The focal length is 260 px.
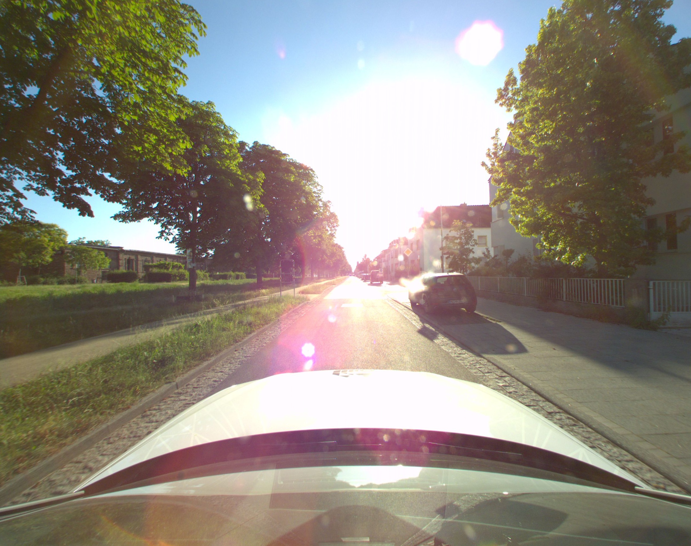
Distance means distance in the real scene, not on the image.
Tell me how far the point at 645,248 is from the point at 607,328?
4362 millimetres

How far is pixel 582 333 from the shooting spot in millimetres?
5811

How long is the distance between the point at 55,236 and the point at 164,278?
14.2 m

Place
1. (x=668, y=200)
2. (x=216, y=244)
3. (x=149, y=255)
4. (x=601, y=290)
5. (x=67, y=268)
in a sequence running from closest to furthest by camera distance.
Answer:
(x=601, y=290)
(x=668, y=200)
(x=216, y=244)
(x=67, y=268)
(x=149, y=255)

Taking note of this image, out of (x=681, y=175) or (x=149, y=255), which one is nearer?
(x=681, y=175)

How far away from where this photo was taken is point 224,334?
5583 mm

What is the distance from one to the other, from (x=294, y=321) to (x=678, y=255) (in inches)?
458

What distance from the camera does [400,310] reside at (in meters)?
10.5

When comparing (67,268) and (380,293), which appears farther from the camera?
(67,268)

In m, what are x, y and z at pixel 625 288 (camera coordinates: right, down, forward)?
(6.95, 0.43, 6.54)

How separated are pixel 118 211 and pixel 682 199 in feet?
67.6

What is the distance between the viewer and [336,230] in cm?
3089

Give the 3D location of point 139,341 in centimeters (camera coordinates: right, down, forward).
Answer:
(-417, 136, 510)

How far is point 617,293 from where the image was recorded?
265 inches

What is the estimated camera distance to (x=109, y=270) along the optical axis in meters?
49.2

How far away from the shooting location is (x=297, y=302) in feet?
39.9

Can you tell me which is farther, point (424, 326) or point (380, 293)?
point (380, 293)

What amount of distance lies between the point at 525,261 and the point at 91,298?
20283mm

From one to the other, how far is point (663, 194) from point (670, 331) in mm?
5064

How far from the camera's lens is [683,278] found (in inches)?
296

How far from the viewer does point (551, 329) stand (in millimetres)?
6199

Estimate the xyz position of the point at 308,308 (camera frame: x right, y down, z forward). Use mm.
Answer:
(-1786, 1590, 11123)

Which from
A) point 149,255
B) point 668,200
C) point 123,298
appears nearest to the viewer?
point 668,200
